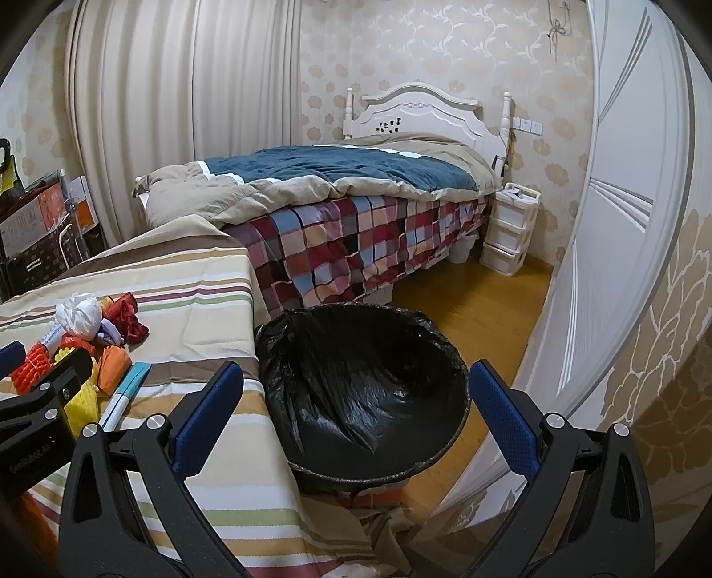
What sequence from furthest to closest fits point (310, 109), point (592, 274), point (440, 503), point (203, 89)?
point (310, 109) → point (203, 89) → point (440, 503) → point (592, 274)

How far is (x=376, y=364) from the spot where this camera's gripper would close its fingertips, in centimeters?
31.8

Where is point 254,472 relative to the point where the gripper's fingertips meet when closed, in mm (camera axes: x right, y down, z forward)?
(-69, 87, 13)

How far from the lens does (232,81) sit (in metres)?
1.58

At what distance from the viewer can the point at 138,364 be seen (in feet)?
0.66

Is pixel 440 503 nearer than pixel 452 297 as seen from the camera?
Yes

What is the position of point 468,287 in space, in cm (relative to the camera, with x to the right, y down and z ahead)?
(66.2, 0.7, 153.2)

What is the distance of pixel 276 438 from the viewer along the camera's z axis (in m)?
0.17

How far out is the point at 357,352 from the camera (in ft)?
1.40

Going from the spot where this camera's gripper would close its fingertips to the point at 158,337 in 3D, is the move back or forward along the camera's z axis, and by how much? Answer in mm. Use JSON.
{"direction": "forward", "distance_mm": 107}

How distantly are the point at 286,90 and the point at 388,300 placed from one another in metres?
2.15

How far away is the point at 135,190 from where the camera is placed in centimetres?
114.6

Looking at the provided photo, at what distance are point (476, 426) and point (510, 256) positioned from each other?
1.21 meters

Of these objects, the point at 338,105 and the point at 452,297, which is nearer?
the point at 452,297

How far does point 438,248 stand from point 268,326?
1093 mm

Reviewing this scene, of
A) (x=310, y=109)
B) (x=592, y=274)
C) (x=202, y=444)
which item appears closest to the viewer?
(x=202, y=444)

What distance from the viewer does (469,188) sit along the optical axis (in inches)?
50.74

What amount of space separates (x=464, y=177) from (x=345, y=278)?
90.6cm

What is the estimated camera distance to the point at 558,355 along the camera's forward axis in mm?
398

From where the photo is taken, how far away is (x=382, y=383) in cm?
42.1

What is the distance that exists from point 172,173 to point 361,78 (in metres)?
2.12

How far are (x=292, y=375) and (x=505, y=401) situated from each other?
13.12 inches

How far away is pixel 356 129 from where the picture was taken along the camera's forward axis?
2.38 meters

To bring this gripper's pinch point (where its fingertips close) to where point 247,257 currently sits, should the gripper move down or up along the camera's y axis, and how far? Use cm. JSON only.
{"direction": "up", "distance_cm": 8.2}

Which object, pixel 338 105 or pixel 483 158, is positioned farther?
pixel 338 105

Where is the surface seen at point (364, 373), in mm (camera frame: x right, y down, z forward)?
(13, 139, 426)

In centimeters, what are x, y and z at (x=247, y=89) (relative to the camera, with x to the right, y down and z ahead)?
(-91.9, -165.7, 172.4)
